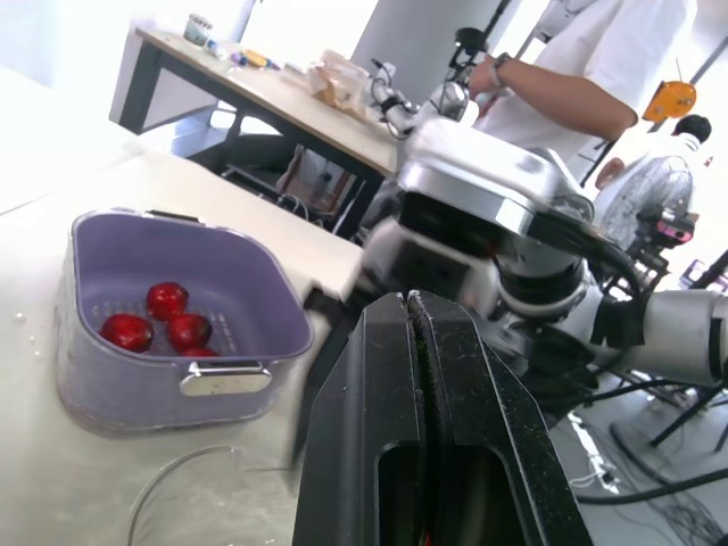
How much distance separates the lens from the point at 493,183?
0.129m

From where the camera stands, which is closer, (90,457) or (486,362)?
(486,362)

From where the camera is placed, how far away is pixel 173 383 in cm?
24.4

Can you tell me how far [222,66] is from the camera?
1254mm

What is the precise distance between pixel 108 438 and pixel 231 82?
3.677 ft

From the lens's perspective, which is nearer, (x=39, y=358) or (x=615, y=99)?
(x=39, y=358)

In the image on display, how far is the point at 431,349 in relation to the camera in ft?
0.225

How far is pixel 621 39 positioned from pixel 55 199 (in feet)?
3.226

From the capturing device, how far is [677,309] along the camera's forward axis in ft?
0.978

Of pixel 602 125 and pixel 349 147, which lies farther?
pixel 349 147

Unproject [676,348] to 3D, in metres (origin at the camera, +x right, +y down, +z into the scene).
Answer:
(0.207, 0.051, 0.294)

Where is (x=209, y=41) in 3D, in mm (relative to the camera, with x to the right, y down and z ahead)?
(-453, -671, 1290)

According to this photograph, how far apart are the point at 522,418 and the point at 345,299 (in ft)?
0.460

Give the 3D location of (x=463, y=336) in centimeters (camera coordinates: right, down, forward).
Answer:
(1.6, 1.0, 7.2)

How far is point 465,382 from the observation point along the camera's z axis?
63 mm

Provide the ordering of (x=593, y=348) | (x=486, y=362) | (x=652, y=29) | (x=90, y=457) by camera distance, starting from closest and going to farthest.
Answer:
(x=486, y=362) < (x=90, y=457) < (x=593, y=348) < (x=652, y=29)

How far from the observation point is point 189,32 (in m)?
1.263

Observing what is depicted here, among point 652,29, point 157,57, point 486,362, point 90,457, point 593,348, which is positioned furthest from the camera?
point 157,57

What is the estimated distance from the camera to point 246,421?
31.1 cm

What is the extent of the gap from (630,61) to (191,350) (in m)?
0.958

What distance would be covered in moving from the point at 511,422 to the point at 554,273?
22.7 centimetres

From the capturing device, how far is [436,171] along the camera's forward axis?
0.128 meters

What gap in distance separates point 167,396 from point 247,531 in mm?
88
